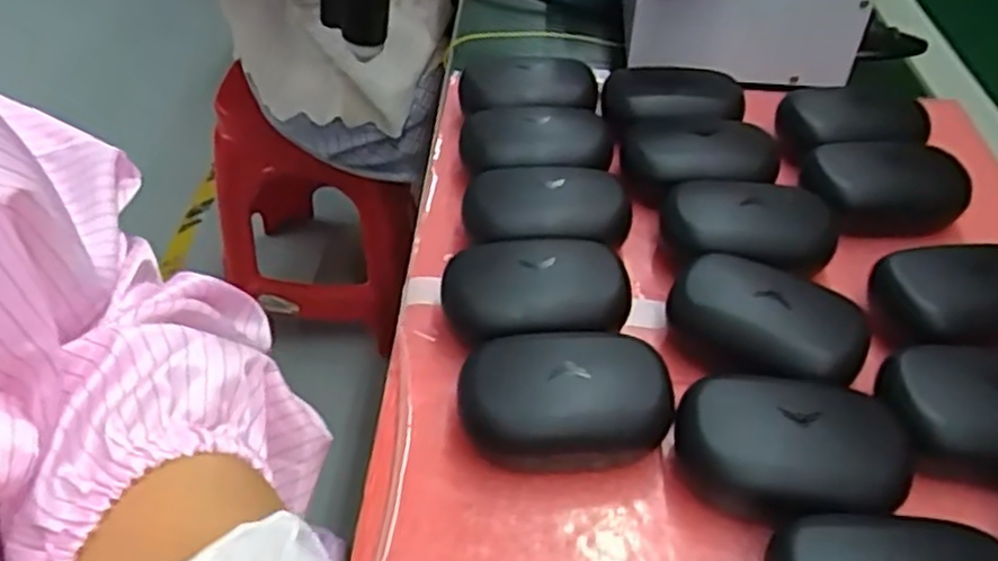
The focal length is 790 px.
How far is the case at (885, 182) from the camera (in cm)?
43.3
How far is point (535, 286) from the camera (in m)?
0.35
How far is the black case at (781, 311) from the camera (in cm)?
35.7
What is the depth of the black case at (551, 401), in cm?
32.7
